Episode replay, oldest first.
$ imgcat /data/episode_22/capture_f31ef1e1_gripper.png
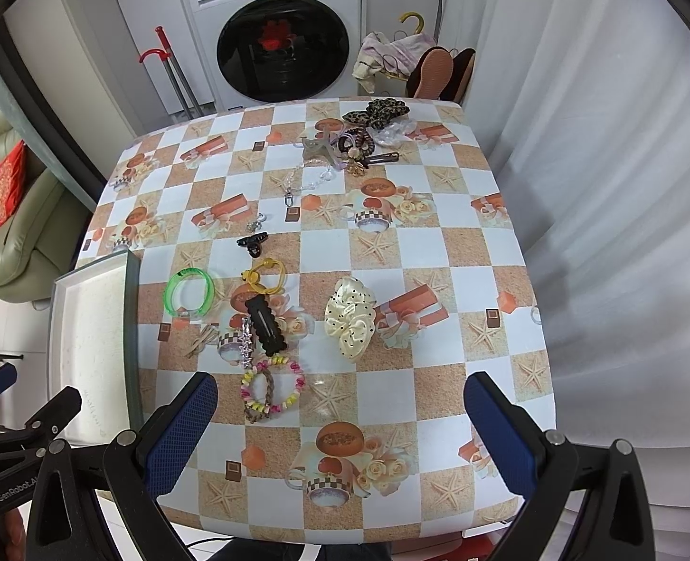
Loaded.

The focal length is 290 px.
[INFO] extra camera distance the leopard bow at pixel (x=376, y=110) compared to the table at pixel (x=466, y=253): 0.075 m
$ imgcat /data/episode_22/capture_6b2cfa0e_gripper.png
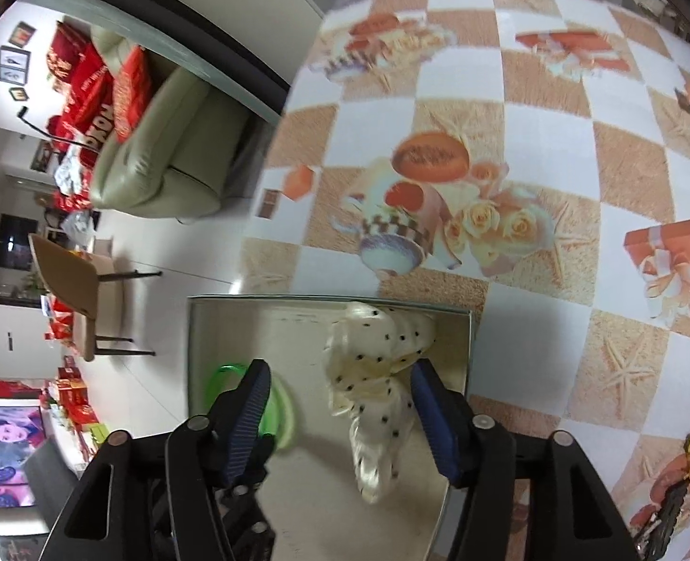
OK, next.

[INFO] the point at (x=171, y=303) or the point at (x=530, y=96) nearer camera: the point at (x=530, y=96)
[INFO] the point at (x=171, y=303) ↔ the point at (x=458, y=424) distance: 1.497 m
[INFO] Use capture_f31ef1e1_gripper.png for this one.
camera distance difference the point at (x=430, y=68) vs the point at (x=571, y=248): 0.191 m
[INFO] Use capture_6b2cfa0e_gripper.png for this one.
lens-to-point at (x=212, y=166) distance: 0.826 m
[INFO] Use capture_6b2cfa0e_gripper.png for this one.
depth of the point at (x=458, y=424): 0.075 m
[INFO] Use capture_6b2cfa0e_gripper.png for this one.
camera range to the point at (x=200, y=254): 1.185 m
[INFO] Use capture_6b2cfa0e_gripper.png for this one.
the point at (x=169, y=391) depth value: 1.228 m
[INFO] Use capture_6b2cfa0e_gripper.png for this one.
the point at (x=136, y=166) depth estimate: 0.597 m
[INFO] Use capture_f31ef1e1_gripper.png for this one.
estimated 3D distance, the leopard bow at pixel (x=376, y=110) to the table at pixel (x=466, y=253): 0.298 m
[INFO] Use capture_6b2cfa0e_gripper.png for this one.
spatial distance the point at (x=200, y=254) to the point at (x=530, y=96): 1.296 m
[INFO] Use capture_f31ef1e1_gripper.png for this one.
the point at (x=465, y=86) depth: 0.714 m
